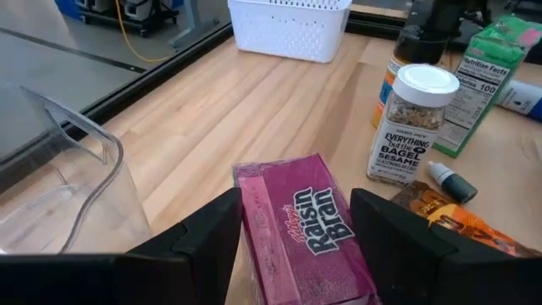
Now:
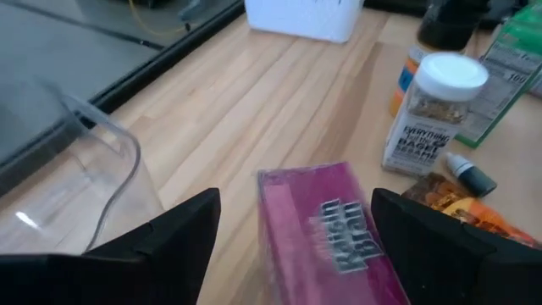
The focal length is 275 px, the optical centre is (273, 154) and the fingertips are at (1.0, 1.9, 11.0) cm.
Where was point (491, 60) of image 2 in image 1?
[462, 72]
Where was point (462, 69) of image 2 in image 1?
[435, 77]
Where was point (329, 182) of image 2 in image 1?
[302, 173]
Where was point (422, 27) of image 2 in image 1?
[397, 44]
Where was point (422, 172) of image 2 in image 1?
[406, 180]
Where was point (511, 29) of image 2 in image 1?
[477, 44]
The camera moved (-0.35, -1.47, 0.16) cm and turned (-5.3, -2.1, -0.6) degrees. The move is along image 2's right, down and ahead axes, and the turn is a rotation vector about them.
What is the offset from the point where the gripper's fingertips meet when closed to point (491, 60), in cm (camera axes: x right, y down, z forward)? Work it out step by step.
Match in image 1: (462, 72)
Lens distortion: small
Corrected for the turn = (462, 72) rotated by (5.3, 2.1, 0.6) degrees = (485, 43)
Parallax in y = 43 - 60 = -17 px
Pixels from centre = 43 - 154 = -111 px
Depth = (focal length · move down - pixels from centre · move ahead) / parallax = (275 · (-1.47) - (-111) · 0.16) / (-17) = (-404.25 - (-17.76)) / (-17) = -386.49 / (-17) = 22.7 cm
Right of the camera ≈ 18.3 cm
Down from the camera ≈ -7.9 cm
From the fingertips = (right, down, depth) - fingertips = (18.3, -7.9, 22.7) - (1.0, 1.9, 11.0) = (17.3, -9.8, 11.7) cm
Would the fingertips close on that exact spot? no
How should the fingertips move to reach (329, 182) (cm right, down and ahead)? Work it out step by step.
Match in image 1: (302, 173)
Lens distortion: small
Corrected for the turn = (302, 173) rotated by (5.3, 2.1, 0.6) degrees = (312, 148)
Parallax in y = 148 - 182 = -34 px
Pixels from centre = 148 - 154 = -6 px
Depth = (focal length · move down - pixels from centre · move ahead) / parallax = (275 · (-1.47) - (-6) · 0.16) / (-34) = (-404.25 - (-0.96)) / (-34) = -403.29 / (-34) = 11.9 cm
Right of the camera = (x - centre x) · depth / focal length = (329 - 273) · 11.9 / 275 = 2.4 cm
Down from the camera = (y - centre y) · depth / focal length = (182 - 154) · 11.9 / 275 = 1.2 cm
From the fingertips = (right, down, depth) - fingertips = (2.4, 1.2, 11.9) - (1.0, 1.9, 11.0) = (1.4, -0.7, 0.9) cm
Would the fingertips close on that exact spot? maybe
